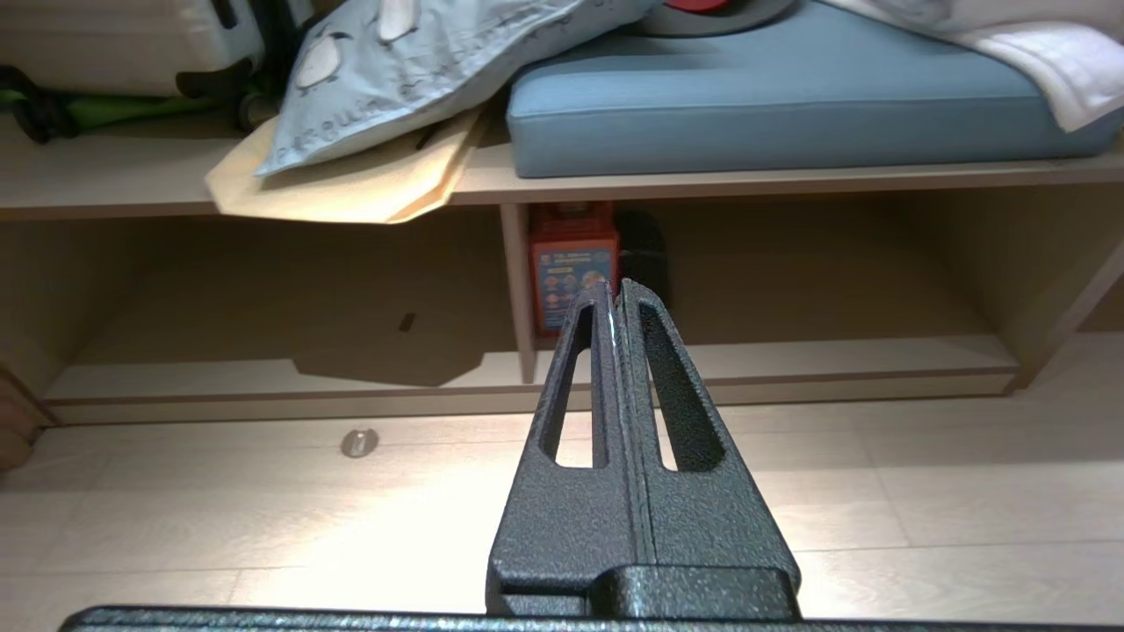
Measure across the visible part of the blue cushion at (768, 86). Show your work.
Real size: about 57.7 cm
Endpoints: (512, 94), (1025, 78)
Size in the image = sqrt((1025 - 512)^2 + (94 - 78)^2) = 513 px
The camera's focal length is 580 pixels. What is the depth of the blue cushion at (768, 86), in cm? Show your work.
Depth = focal length * real size / size in the image = 580 * 57.7 / 513 = 65.2 cm
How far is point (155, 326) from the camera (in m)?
1.030
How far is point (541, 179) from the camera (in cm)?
68.2
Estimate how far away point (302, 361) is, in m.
0.958
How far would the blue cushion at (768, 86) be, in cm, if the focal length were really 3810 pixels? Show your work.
Depth = focal length * real size / size in the image = 3810 * 57.7 / 513 = 428.5 cm
